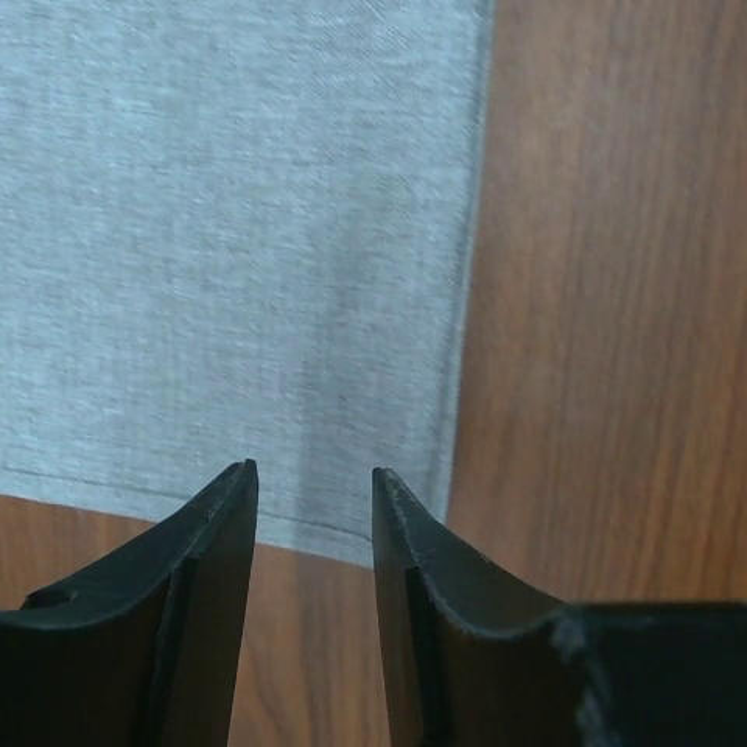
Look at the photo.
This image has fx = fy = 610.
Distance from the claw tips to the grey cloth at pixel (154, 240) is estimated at 92 mm.
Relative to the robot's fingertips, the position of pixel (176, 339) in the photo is higher.
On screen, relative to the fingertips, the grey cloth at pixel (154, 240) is higher.
